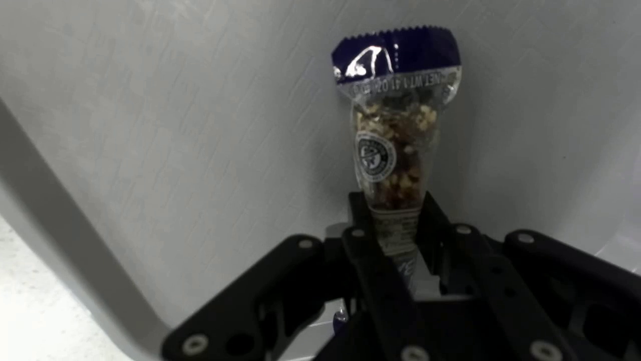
> how far apart the grey tray seen at (201, 126) and pixel (353, 15)
(in cm) No need to be exact. Reply in plain English.
The 3D distance between the grey tray seen at (201, 126) and pixel (353, 15) comes to 8 cm.
> How far does pixel (569, 218) sit from pixel (351, 159)? (in cm) No need to be exact. Reply in plain English.
Measured point to point, pixel (351, 159) and pixel (569, 218) are 12 cm apart.
> Where along the depth axis is the grey tray seen at (201, 126), counting from the camera? (in cm) No need to be exact. Reply in plain English.
The grey tray seen at (201, 126) has a depth from the camera of 16 cm.
> which one is more distant pixel (569, 218) or pixel (351, 159)
Reply in plain English.
Checking pixel (569, 218) against pixel (351, 159), the farther from the camera turns out to be pixel (569, 218).
> need distance pixel (566, 230) to pixel (143, 198)
(in cm) No need to be exact. Reply in plain English.
The Euclidean distance from pixel (566, 230) to pixel (143, 198) measures 22 cm.
> How far does the camera sit from pixel (320, 19)? (in cm) No need to be exact. Reply in plain English.
From the lens, pixel (320, 19) is about 14 cm away.
> Estimate the true distance between pixel (461, 163) and pixel (320, 19). (in cm) No need to be exact. Reply in plain English.
The distance from pixel (461, 163) to pixel (320, 19) is 9 cm.
> depth from camera for pixel (143, 198)
(in cm) No need to be exact. Reply in plain English.
The depth of pixel (143, 198) is 17 cm.
